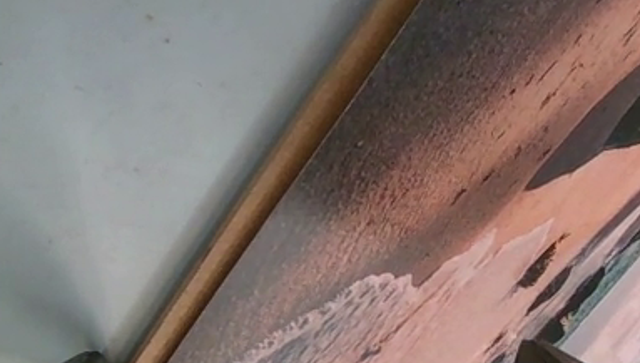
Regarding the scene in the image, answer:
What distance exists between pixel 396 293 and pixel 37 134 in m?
0.087

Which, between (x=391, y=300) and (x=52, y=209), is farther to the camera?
(x=391, y=300)

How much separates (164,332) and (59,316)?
21 mm

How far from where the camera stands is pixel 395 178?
0.494 feet

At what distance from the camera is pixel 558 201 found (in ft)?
0.571

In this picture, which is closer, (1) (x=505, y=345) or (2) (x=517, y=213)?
(2) (x=517, y=213)

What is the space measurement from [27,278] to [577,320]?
14.6cm

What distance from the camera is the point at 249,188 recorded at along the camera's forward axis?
139 mm

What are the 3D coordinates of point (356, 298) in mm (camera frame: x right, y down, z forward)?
(8, 27, 162)

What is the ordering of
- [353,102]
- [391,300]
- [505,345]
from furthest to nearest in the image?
[505,345], [391,300], [353,102]

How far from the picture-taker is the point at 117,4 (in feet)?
0.379

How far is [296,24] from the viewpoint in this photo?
12.8cm

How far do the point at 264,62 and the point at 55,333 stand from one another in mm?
66

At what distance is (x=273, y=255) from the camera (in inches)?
5.81

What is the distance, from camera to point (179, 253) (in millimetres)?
139

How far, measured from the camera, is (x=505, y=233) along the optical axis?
0.172 m

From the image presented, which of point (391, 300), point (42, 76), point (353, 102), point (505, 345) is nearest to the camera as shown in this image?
point (42, 76)

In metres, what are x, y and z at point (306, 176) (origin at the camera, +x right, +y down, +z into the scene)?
(-0.003, -0.001, 0.142)

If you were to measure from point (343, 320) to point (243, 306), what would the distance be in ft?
0.085

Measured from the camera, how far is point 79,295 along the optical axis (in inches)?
5.32

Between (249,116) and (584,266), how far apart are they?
10.6cm

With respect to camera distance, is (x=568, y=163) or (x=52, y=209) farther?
(x=568, y=163)

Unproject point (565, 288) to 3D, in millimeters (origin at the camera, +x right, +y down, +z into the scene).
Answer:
(66, 29, 190)
